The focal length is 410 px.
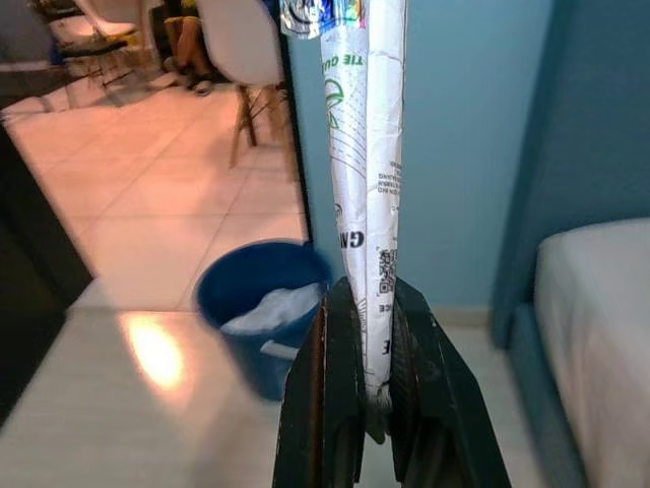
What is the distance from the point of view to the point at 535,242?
0.756 metres

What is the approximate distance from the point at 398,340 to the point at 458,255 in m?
0.864

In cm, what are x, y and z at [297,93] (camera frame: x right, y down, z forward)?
(-5.0, -25.3, 71.8)

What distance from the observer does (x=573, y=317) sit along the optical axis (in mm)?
582

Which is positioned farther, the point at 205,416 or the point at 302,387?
the point at 205,416

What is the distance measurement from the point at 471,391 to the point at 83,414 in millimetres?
1115

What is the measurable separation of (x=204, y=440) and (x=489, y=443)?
94.1 cm

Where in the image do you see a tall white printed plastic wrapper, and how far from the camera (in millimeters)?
(361, 153), 80 millimeters

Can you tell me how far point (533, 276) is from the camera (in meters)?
0.790

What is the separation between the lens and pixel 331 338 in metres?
0.071

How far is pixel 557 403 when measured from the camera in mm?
641

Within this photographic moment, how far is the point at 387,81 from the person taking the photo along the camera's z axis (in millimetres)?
79

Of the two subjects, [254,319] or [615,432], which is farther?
[254,319]

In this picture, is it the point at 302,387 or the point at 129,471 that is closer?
the point at 302,387

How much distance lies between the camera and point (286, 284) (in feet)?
3.229

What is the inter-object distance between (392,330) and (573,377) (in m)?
0.606

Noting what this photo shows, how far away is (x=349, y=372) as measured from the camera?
6.8 cm

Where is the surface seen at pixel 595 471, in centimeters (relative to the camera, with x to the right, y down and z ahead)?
(32.6, 28.0, 50.6)
